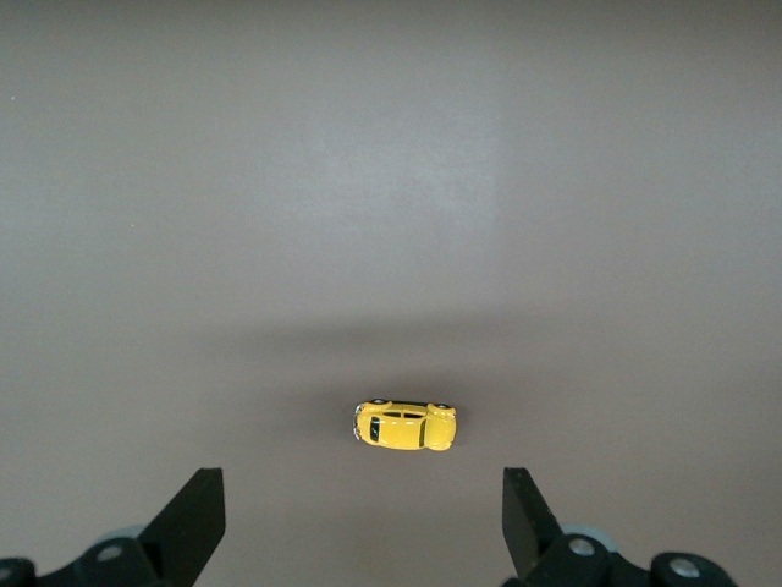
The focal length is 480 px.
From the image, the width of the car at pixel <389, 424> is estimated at 0.05 m.
